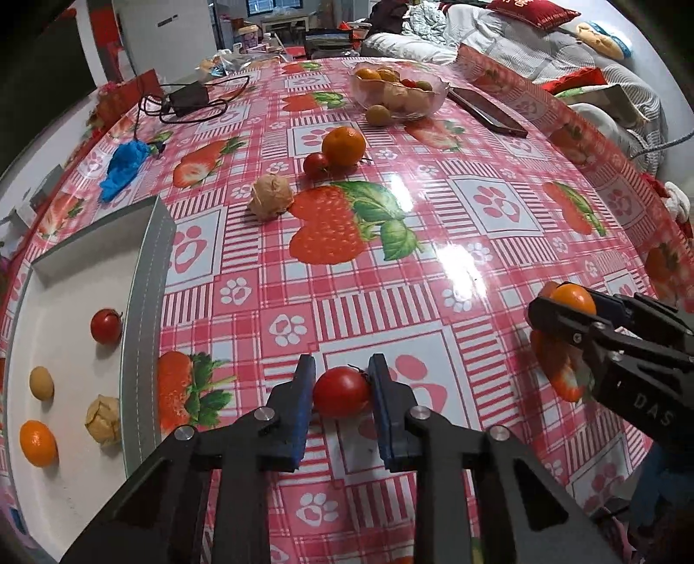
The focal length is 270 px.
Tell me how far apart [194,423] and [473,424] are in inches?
5.60

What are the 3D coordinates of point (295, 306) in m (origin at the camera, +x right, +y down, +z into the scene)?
(-0.025, 0.006, 0.144)

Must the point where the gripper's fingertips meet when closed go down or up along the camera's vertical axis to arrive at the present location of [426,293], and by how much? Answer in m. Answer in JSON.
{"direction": "up", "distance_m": 0.036}

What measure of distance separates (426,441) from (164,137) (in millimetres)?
449

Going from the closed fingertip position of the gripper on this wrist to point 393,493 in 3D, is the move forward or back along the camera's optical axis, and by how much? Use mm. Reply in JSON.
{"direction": "back", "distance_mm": 34}

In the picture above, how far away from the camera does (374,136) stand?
0.763 ft

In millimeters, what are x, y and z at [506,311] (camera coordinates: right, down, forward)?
(101, 9, 139)

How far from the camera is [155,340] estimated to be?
0.13 m

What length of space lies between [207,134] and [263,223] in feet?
0.68

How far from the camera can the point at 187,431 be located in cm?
6.5

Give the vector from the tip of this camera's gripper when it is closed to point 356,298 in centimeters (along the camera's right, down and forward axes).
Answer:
(0.9, -3.4, 1.6)

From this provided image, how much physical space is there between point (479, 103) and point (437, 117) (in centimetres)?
12.6

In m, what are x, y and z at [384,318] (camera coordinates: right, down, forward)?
(0.023, 0.012, 0.140)

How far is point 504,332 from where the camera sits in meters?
0.13

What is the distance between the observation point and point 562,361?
0.12m

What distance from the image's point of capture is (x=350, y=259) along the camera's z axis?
15.8cm

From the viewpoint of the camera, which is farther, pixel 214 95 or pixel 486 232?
pixel 214 95

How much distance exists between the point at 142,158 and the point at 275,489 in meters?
0.38

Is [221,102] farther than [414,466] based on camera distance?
Yes

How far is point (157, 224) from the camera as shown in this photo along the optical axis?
0.482 ft

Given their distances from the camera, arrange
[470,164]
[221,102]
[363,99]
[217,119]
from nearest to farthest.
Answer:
[470,164] → [363,99] → [217,119] → [221,102]

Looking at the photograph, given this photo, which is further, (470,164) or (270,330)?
(470,164)

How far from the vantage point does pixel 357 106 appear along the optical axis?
27.4cm

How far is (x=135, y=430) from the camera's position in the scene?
8.7cm

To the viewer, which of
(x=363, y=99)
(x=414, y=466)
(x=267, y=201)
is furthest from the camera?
(x=363, y=99)

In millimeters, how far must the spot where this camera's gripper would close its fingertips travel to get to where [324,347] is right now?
12

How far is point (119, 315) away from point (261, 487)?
0.525ft
